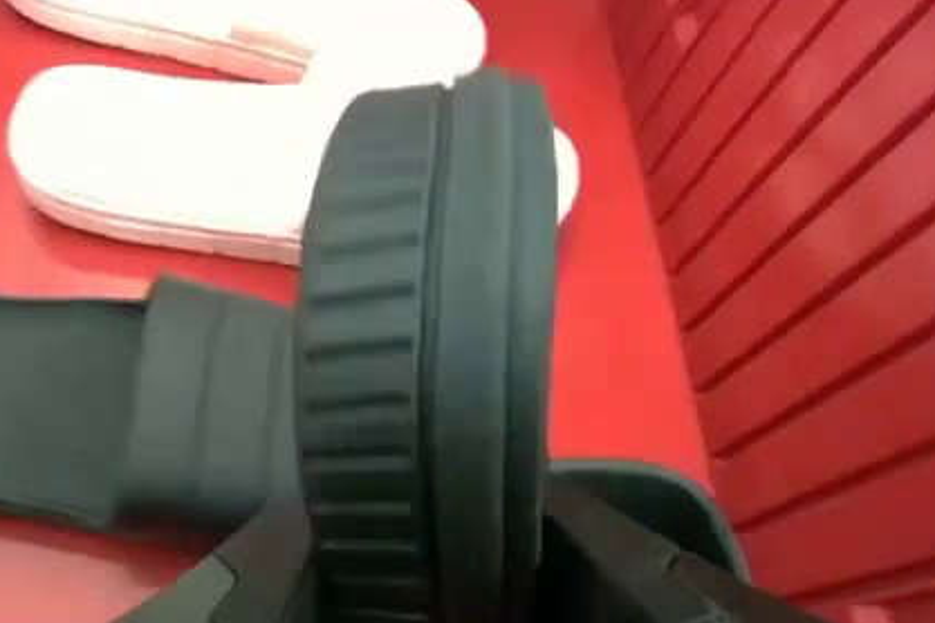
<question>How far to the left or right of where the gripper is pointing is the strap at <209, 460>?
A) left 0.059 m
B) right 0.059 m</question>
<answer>A) left 0.059 m</answer>
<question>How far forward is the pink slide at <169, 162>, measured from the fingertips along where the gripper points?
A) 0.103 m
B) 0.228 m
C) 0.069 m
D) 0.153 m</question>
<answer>B) 0.228 m</answer>
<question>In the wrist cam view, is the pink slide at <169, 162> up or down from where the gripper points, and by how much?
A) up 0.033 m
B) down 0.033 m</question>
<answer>A) up 0.033 m</answer>
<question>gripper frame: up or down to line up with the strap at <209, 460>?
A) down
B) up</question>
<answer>A) down</answer>
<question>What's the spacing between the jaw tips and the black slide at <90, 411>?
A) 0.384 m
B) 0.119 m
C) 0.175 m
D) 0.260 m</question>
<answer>C) 0.175 m</answer>
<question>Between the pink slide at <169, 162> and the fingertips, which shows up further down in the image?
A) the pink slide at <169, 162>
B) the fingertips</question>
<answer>B) the fingertips</answer>
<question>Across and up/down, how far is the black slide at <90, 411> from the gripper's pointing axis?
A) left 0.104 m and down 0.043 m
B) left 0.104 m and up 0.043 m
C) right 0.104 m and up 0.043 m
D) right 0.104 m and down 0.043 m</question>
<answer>A) left 0.104 m and down 0.043 m</answer>
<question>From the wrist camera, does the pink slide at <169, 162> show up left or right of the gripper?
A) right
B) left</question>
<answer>B) left</answer>
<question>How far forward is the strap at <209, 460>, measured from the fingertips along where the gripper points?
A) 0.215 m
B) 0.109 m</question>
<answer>B) 0.109 m</answer>
